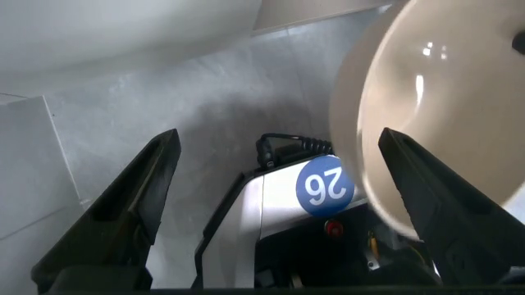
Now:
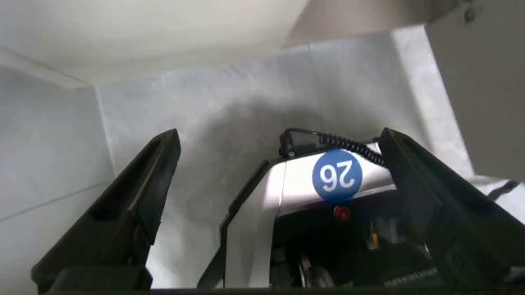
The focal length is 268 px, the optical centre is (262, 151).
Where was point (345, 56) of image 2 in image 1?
[330, 39]
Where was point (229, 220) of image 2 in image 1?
[204, 246]
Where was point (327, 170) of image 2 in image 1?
[313, 181]
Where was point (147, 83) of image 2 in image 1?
[103, 89]
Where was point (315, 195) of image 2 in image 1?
[301, 211]
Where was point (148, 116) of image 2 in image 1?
[109, 126]
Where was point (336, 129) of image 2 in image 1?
[325, 124]
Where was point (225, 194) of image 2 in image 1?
[206, 205]
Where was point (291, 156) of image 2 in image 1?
[271, 166]
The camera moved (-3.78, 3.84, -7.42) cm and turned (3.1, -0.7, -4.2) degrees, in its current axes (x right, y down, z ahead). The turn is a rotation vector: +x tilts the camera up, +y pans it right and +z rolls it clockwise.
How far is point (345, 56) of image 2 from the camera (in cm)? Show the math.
Match in image 1: (330, 39)
Lens distortion: small
Without the rotation = (330, 39) rotated by (-3.1, 0.7, 4.2) degrees = (339, 61)
Disparity in x = 339 − 345 = -6 px, too small to triangulate
Depth ≈ 70.1 cm
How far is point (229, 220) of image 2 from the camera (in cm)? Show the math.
Match in image 1: (204, 246)
Lens distortion: small
Without the rotation = (204, 246) rotated by (-3.1, 0.7, 4.2) degrees = (199, 258)
Disparity in y = 258 − 220 = 38 px
Pixels from centre = 258 − 151 = 107 px
Depth = (focal length × move down − pixels from centre × move ahead) / disparity = (268 × 3.84 − 107 × (-7.42)) / 38 = (1029.12 − (-793.94)) / 38 = 1823.06 / 38 = 48.0 cm
